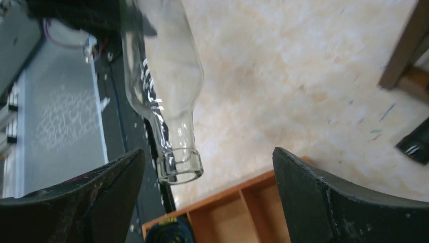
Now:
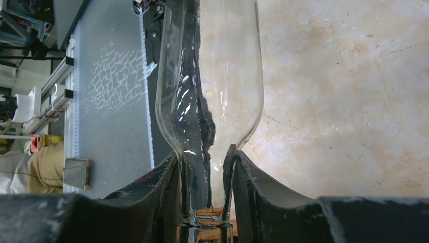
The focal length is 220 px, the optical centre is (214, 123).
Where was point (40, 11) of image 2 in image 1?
out of view
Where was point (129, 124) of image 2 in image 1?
[84, 155]
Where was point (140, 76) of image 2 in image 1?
[94, 110]
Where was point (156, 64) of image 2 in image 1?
[108, 98]
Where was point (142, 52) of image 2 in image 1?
[95, 90]
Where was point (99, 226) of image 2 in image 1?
on the gripper
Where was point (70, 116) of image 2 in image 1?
[12, 163]
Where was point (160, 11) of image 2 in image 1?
[110, 57]
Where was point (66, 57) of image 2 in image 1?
[8, 105]
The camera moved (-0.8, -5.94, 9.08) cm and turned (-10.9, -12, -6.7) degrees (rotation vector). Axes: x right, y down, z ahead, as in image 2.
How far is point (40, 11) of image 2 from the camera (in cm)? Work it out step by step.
Same point in image 1: out of view, so can't triangulate
Estimated depth ≈ 284.9 cm
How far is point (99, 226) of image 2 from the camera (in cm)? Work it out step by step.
Same point in image 1: it moves with the camera, so can't triangulate
Estimated depth ≈ 4.1 cm
